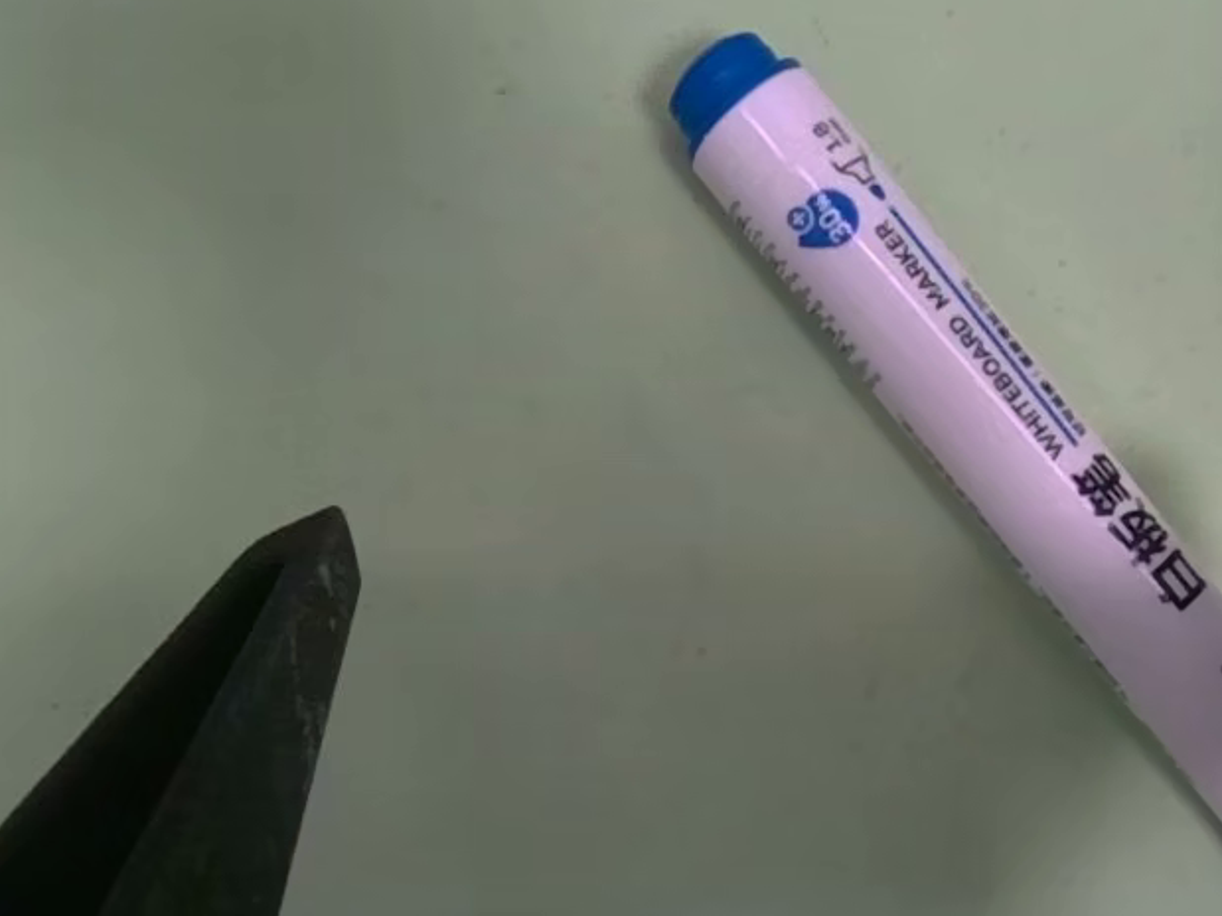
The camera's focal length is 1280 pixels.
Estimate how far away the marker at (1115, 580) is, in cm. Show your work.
Real size ≈ 1.5 cm
Endpoints: (1065, 620), (1173, 535)
Size in the image = sqrt((1173 - 1065)^2 + (620 - 535)^2) = 137 px
Depth = focal length * real size / size in the image = 1280 * 1.5 / 137 = 14.0 cm
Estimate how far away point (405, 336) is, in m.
0.152
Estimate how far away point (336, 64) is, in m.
0.152
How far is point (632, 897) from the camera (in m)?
0.152
